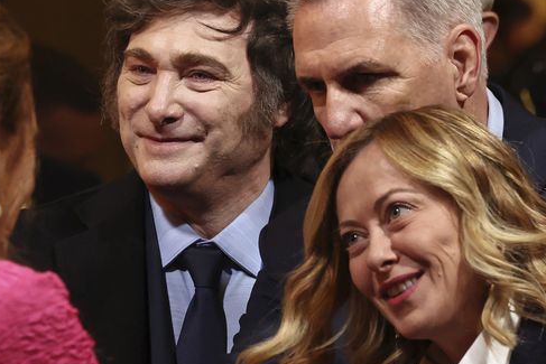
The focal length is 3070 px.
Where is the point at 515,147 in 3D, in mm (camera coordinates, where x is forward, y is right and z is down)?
(4836, 381, -55)

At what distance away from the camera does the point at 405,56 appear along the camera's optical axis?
493 cm

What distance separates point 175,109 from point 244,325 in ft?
1.47

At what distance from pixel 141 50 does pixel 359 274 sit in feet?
3.94

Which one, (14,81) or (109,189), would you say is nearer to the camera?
(14,81)

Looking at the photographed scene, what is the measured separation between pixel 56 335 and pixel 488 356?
0.91 m

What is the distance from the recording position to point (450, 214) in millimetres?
4033

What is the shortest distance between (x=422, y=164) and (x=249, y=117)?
4.04ft

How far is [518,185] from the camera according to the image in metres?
4.10

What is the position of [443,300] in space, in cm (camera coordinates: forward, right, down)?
(397, 22, 15)

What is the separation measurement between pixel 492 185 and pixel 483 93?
1.08 metres

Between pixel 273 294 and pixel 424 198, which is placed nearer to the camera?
pixel 424 198

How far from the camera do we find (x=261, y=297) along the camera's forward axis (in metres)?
4.93

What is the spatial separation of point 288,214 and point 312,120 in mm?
377

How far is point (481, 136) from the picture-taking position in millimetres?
4123

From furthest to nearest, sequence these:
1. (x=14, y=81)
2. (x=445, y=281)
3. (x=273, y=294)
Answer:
1. (x=273, y=294)
2. (x=445, y=281)
3. (x=14, y=81)

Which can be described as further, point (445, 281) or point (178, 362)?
point (178, 362)

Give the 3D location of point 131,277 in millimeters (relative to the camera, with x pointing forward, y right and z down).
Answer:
(5142, -237, 160)

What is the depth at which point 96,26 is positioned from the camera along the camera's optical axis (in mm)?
9049

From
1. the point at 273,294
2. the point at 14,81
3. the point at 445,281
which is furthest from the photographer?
the point at 273,294

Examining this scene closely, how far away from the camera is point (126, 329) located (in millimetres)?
5035

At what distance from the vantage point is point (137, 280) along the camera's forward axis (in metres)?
5.15

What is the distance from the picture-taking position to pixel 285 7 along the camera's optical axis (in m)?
5.35
